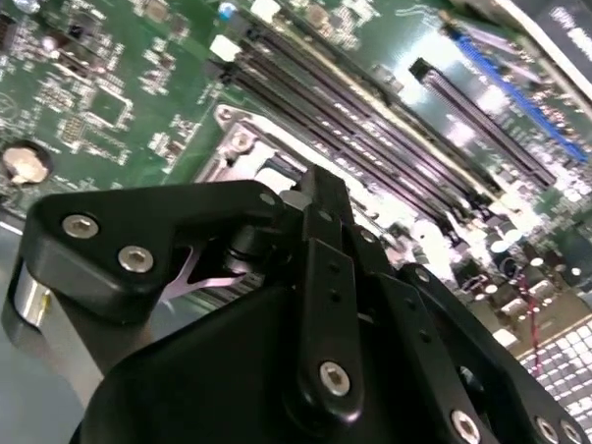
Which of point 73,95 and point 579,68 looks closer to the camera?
point 579,68

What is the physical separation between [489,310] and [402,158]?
119mm

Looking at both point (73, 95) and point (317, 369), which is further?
point (73, 95)

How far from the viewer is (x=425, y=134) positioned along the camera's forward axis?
18.4 centimetres

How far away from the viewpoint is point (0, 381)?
0.29 m

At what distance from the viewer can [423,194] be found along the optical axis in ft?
0.67

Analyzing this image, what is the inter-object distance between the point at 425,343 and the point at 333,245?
3.6 cm

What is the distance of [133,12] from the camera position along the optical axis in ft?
0.51

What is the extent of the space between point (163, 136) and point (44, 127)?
5.7 centimetres

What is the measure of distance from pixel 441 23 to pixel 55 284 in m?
0.16

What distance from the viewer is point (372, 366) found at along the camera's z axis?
0.08 metres

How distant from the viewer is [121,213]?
83 millimetres

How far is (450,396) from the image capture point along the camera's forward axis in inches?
2.87

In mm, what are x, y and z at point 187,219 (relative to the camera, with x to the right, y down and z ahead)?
(-26, -1, 92)

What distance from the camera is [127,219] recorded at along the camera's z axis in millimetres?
83

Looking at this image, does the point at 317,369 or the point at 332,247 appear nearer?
the point at 317,369

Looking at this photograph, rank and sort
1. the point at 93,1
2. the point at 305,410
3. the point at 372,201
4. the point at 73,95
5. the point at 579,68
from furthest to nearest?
the point at 372,201 → the point at 73,95 → the point at 93,1 → the point at 579,68 → the point at 305,410

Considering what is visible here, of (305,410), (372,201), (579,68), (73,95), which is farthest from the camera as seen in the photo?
(372,201)

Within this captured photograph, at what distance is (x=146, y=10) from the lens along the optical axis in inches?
6.07

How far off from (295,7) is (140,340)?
138mm

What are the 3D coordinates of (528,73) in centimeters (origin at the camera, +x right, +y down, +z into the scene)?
(7.2, -4.6, 11.8)

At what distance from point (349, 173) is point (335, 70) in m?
0.05

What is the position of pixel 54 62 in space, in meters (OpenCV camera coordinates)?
(-0.106, -0.070, 0.166)
